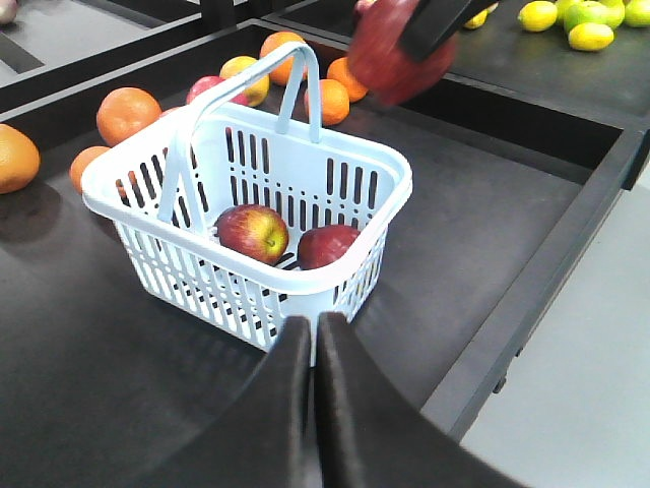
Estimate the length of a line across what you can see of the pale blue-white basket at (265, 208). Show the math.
Actual size ≈ 25.3 cm
Endpoints: (161, 298), (350, 136)
Apparent size = √((350 − 161)² + (298 − 136)²) = 249 px
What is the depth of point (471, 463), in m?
0.062
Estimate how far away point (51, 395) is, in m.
0.458
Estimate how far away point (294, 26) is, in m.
0.974
